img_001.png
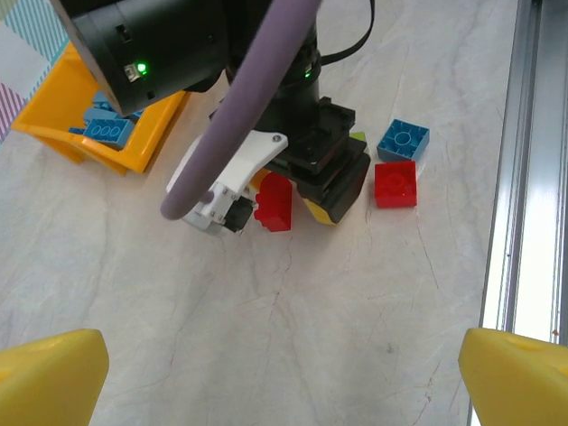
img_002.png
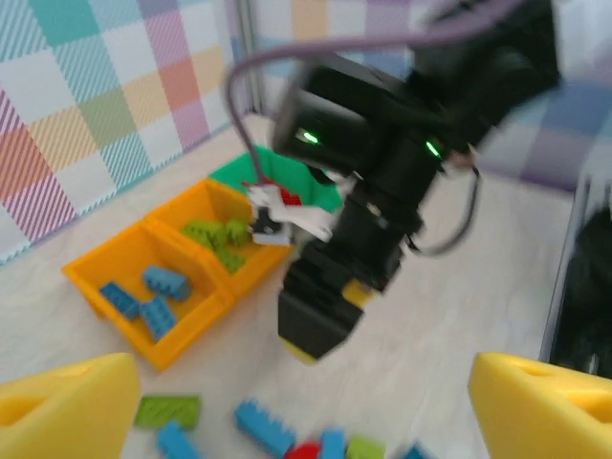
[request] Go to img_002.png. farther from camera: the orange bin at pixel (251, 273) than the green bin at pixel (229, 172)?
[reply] nope
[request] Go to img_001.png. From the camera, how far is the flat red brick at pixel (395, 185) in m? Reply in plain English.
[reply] Measured from the camera, the flat red brick at pixel (395, 185) is 0.280 meters away.
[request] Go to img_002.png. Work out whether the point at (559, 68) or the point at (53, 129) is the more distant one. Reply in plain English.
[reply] As for the point at (559, 68) and the point at (53, 129), the farther away is the point at (53, 129).
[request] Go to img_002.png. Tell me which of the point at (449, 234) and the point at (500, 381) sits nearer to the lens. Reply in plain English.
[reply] For the point at (449, 234) versus the point at (500, 381), closer to the camera is the point at (500, 381).
